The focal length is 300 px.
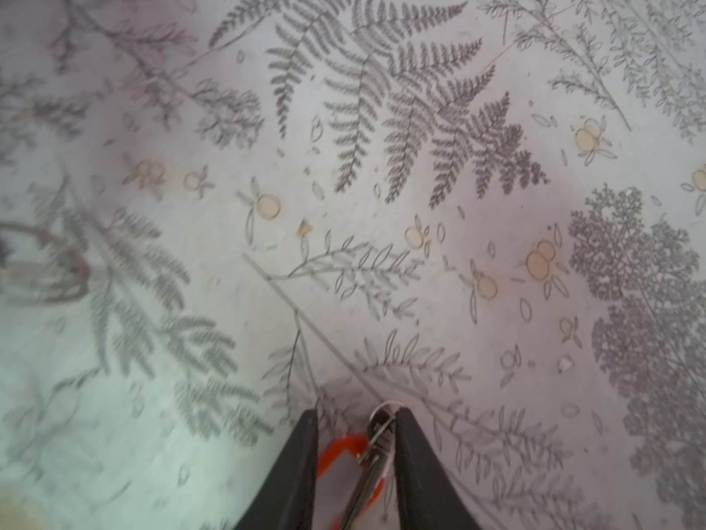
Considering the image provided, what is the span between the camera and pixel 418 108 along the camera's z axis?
12.1cm

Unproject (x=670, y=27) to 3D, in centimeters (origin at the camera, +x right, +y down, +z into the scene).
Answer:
(16.0, -11.2, 14.5)

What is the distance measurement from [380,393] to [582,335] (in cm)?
8.5

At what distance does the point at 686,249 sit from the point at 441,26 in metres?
0.143

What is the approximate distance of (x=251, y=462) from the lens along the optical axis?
99 millimetres

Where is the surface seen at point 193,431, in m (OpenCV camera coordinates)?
(-0.052, 0.050, 0.098)

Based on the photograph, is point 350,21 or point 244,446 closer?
point 244,446

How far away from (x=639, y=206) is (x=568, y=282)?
51 mm

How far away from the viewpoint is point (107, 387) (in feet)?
0.315

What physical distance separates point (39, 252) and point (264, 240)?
71mm

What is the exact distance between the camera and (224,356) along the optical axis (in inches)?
3.99

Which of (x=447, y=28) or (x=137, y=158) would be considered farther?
(x=447, y=28)

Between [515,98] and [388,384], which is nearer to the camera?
[388,384]

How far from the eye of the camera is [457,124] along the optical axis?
12.3cm

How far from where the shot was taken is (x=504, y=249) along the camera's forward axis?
119mm

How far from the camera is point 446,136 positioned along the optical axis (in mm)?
121

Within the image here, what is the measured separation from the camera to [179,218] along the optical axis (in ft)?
0.343

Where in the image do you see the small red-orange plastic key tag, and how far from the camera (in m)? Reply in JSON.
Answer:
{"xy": [341, 447], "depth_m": 0.102}
